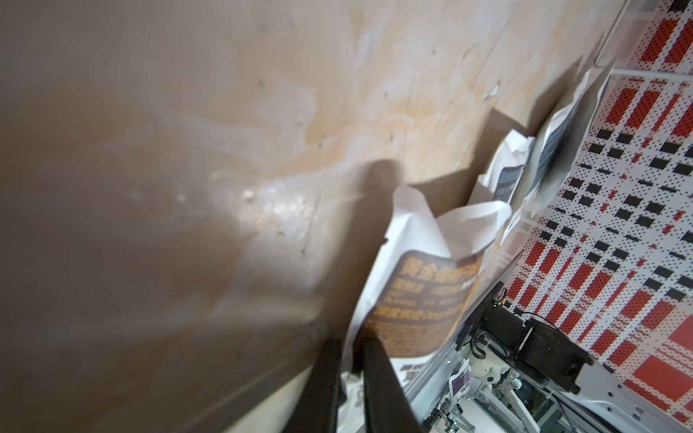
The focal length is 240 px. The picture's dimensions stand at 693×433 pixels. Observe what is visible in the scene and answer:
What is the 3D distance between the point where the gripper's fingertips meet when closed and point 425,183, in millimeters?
68

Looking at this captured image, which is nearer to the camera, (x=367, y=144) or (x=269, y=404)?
(x=367, y=144)

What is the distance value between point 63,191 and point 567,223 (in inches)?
32.25

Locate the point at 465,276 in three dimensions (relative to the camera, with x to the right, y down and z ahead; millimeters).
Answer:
(45, 23, 95)

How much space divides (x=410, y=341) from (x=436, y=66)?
9.2 centimetres

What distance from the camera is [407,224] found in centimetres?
7.1

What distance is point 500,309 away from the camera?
46.5 cm

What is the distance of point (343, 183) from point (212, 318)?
0.041 meters

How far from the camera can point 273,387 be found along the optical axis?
8.2 cm

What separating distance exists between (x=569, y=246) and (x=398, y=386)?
0.765m

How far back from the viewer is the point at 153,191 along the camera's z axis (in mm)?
36

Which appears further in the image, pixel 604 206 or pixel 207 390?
pixel 604 206

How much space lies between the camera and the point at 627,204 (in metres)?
0.533

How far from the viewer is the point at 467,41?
7.5 cm

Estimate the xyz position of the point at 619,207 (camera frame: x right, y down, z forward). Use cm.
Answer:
(60.1, -1.4, 54.1)

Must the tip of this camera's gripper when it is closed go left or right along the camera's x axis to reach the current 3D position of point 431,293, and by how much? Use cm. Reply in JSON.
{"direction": "right", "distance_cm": 2.9}

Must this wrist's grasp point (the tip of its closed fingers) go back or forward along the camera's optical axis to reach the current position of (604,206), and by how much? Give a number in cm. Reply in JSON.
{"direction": "forward", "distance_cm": 46.3}

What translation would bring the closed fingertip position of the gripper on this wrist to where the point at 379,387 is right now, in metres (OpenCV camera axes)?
(0.008, -0.005, -0.027)

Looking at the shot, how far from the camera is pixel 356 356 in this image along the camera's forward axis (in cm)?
9.1

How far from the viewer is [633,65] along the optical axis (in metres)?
0.497

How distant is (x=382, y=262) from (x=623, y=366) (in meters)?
0.865

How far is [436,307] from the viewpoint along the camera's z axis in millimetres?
94

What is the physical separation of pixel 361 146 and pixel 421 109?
2.5cm

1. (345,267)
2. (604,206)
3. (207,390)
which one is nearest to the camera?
(207,390)

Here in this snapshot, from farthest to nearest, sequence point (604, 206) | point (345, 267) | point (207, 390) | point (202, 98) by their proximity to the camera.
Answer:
point (604, 206) → point (345, 267) → point (207, 390) → point (202, 98)

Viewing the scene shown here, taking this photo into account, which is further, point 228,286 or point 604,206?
point 604,206

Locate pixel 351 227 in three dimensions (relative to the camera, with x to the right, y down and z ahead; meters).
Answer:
(0.000, 0.004, 0.074)
